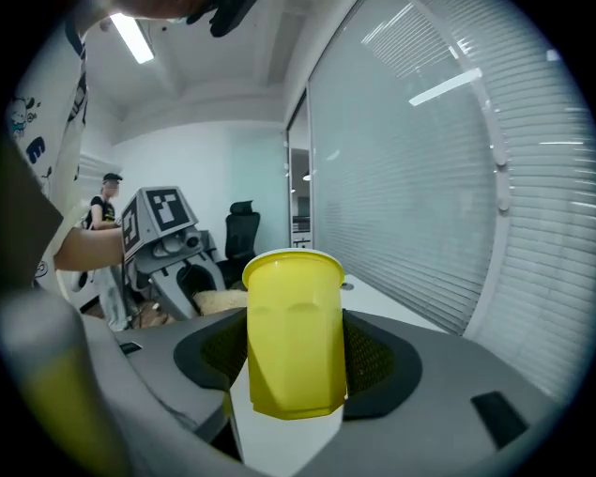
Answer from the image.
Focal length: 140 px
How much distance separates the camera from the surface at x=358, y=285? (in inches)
About 20.5 inches.
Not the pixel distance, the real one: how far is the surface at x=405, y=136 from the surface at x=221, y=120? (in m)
About 2.398 metres.
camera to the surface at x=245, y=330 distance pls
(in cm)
About 9.4 centimetres.
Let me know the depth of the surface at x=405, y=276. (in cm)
About 41.0 centimetres.
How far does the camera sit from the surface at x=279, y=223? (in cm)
About 203.6 centimetres.
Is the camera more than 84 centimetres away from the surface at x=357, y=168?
No.
